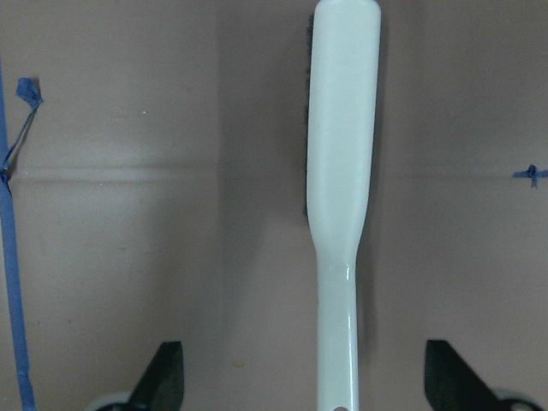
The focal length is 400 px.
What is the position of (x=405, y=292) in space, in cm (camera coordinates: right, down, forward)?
(10.0, 6.6, 30.9)

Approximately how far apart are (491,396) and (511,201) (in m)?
0.233

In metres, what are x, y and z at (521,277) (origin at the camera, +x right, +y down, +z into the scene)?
(0.192, 0.055, 0.311)

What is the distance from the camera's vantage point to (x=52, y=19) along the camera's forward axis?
270 mm

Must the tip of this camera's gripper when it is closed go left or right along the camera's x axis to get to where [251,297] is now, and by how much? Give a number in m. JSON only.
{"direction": "left", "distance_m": 0.032}

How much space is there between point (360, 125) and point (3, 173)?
0.824 ft

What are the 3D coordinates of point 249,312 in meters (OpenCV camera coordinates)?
(-0.021, 0.081, 0.306)

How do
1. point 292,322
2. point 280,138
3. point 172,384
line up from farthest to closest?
point 292,322 → point 280,138 → point 172,384

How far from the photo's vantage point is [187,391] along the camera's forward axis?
31.4cm

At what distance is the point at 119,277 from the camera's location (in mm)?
299

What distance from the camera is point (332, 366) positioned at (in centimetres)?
25.1

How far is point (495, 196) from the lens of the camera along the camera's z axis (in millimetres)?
300

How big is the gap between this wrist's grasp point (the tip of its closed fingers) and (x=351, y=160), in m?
0.117

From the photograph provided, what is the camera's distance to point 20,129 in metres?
0.280

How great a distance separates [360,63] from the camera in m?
0.229

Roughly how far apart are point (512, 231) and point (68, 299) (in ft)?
1.122

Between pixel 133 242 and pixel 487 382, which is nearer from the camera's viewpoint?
pixel 133 242

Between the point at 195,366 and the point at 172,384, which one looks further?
the point at 195,366

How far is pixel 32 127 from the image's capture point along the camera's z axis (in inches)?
11.04

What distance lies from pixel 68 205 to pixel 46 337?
0.344 feet

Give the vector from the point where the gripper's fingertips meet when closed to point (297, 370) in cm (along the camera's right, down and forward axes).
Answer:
(0.4, 7.2, 15.4)

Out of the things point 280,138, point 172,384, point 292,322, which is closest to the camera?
point 172,384

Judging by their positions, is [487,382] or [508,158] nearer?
[508,158]

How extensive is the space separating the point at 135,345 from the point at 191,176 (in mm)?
138

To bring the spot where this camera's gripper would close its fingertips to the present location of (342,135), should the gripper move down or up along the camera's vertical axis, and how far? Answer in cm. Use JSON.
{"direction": "up", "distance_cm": 9.9}

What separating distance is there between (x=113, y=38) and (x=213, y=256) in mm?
169

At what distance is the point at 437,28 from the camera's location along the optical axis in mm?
281
